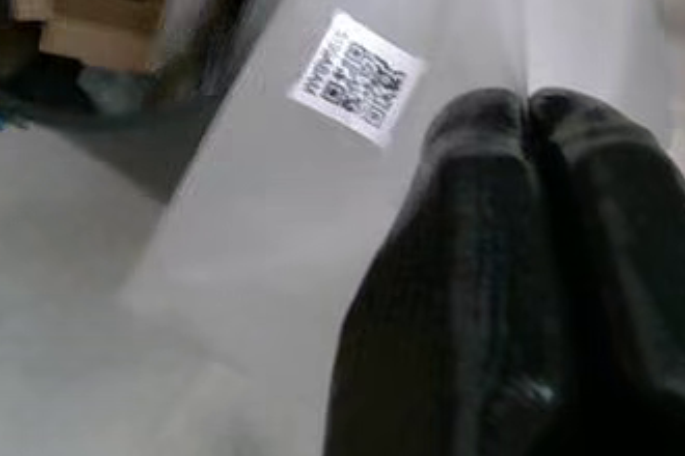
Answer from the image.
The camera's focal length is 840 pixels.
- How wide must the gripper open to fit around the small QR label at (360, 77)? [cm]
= 1.6
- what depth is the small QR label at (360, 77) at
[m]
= 0.128
